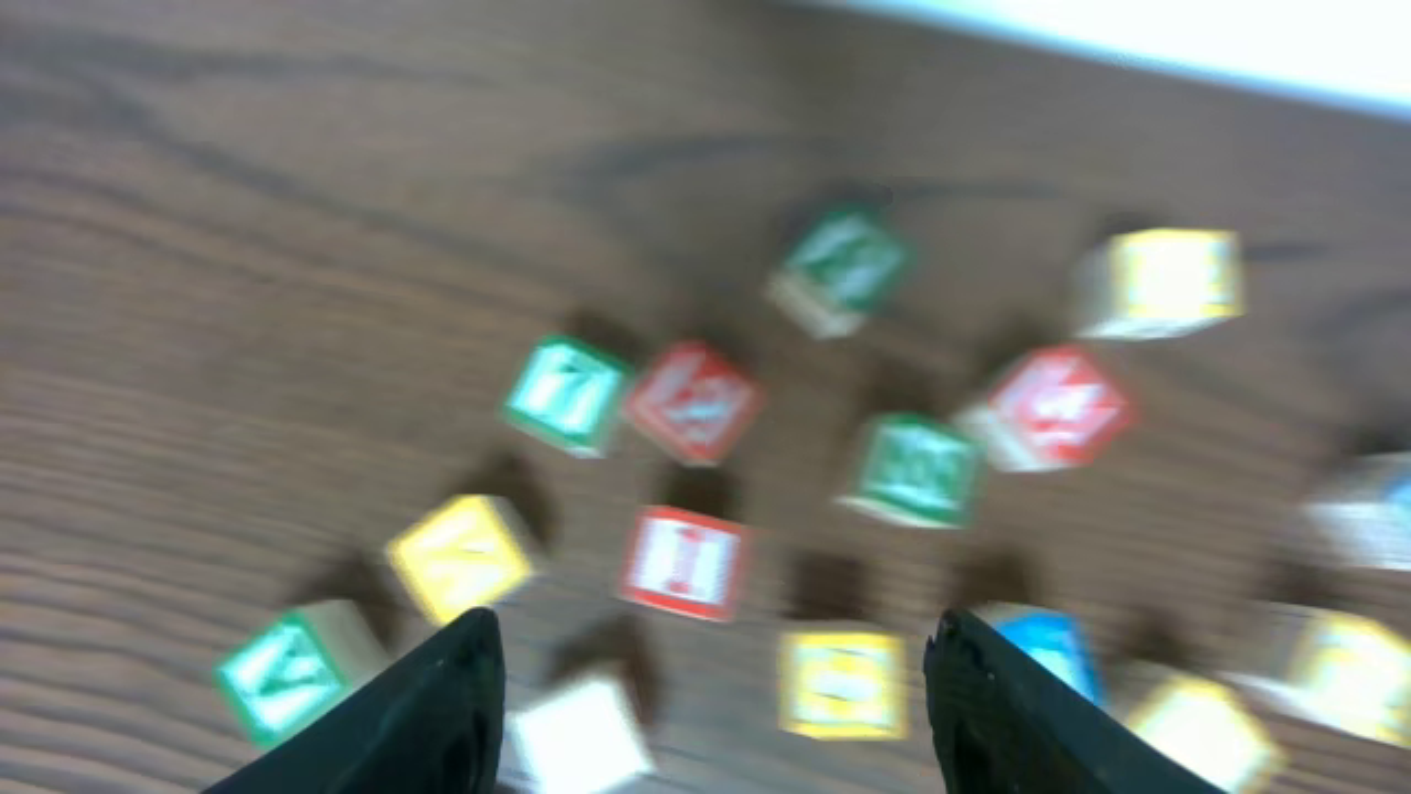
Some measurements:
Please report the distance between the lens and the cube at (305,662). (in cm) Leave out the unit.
21
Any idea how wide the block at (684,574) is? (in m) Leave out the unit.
0.03
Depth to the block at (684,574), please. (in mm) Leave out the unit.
218
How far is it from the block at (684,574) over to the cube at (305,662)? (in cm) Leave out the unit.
12
